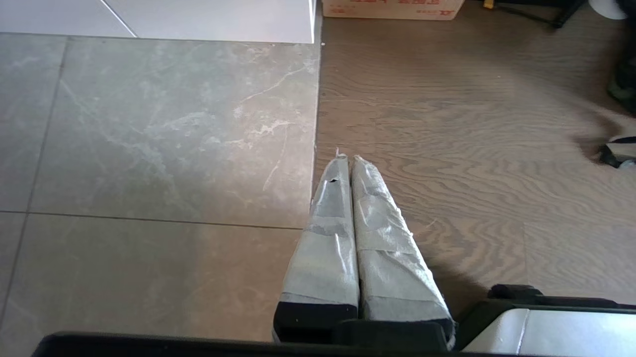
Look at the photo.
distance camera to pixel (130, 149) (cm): 73.9
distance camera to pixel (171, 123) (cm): 75.0
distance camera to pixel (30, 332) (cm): 68.5
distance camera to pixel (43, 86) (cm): 78.4
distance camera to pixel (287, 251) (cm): 67.7
